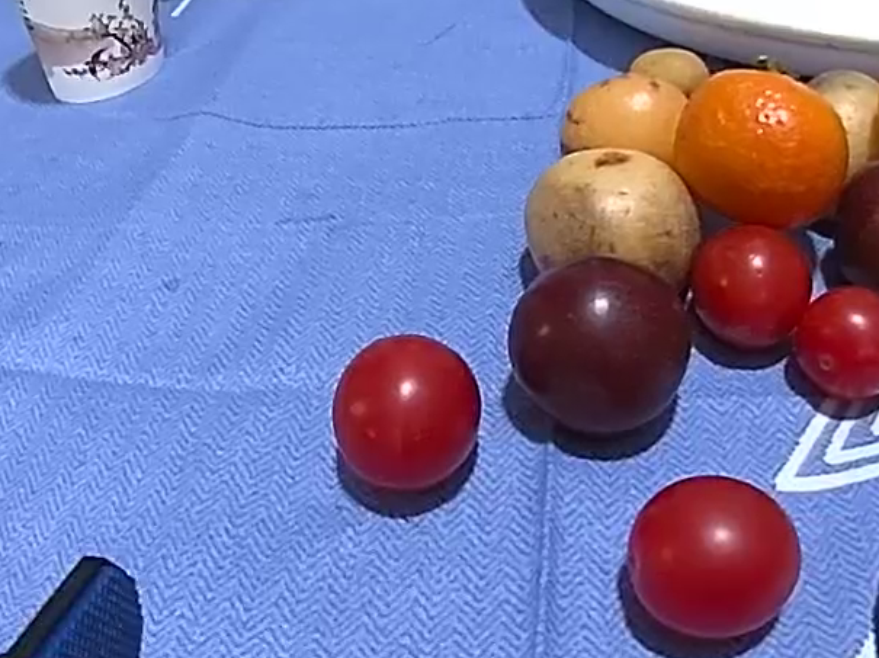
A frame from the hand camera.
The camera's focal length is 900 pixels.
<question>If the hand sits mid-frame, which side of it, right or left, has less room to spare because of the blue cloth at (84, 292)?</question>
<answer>left</answer>
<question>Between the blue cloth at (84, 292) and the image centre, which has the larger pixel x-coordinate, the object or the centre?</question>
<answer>the centre</answer>
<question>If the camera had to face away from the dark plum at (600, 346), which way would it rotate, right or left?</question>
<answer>left</answer>
